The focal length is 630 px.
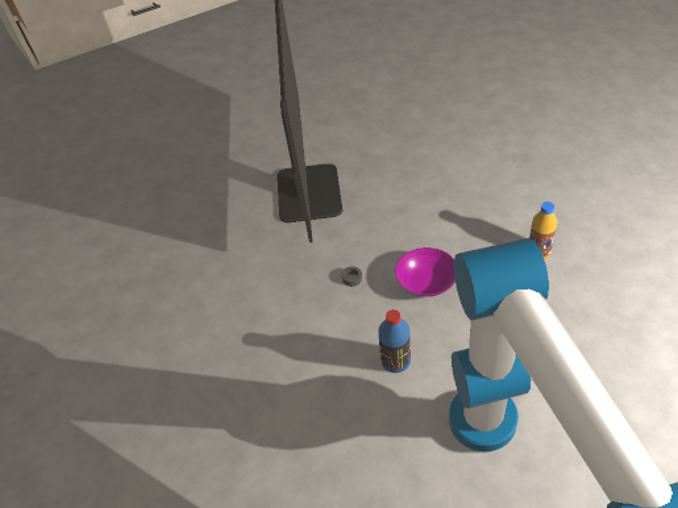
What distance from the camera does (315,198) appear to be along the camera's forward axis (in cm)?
175.9

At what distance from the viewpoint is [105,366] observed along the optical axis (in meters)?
1.453

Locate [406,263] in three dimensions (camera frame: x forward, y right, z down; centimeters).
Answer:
(153.9, 16.6, 2.5)

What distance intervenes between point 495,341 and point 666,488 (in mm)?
327

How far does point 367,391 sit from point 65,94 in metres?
1.553

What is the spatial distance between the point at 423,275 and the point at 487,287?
63.8 centimetres

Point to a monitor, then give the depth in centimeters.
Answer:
[317, 174], 182.8 centimeters

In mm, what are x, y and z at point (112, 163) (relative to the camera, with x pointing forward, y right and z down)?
(1960, -656, -259)

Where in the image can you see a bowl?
(425, 271)

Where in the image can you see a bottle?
[544,228]

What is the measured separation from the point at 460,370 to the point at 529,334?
0.244 m

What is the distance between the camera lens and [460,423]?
1218 millimetres

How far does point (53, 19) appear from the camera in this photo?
2.151 m

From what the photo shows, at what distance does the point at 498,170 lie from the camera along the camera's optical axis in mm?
1784

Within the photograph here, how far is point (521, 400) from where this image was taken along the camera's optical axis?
1.274m

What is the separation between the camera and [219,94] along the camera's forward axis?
7.120 ft

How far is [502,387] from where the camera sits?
1.069m

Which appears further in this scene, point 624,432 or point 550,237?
point 550,237

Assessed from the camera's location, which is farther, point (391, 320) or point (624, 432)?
point (391, 320)
